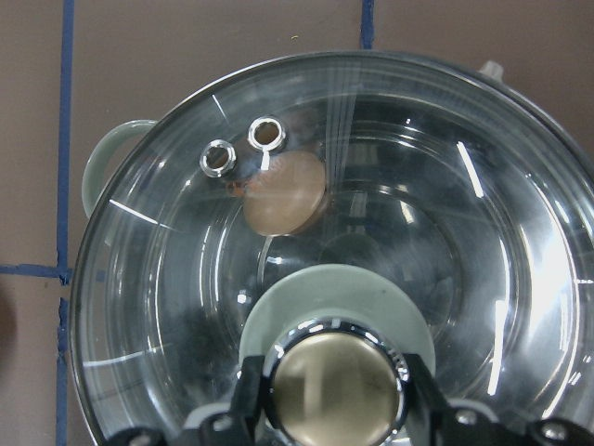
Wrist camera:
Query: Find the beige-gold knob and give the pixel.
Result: (x=334, y=386)
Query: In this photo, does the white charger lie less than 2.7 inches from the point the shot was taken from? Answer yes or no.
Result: no white charger in this image
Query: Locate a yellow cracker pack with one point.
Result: not in this picture
